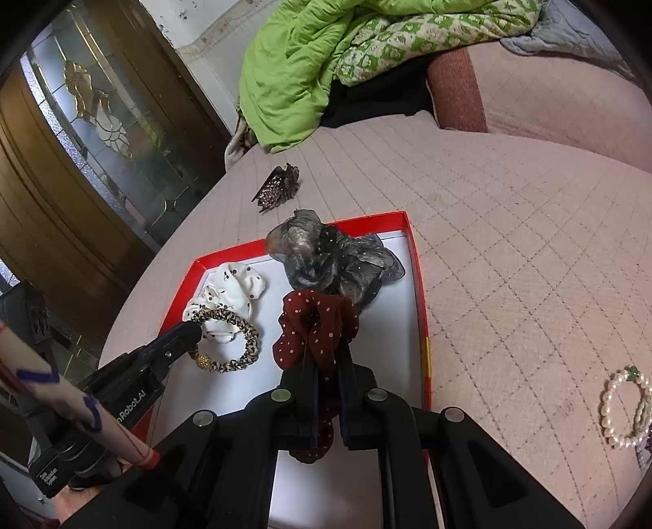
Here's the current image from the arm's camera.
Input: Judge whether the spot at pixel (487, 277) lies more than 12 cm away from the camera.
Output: Yes
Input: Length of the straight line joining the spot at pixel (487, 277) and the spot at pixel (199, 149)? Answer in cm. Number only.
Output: 106.6
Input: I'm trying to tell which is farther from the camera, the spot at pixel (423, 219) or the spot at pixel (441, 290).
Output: spot at pixel (423, 219)
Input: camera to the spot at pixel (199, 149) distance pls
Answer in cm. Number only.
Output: 83.7
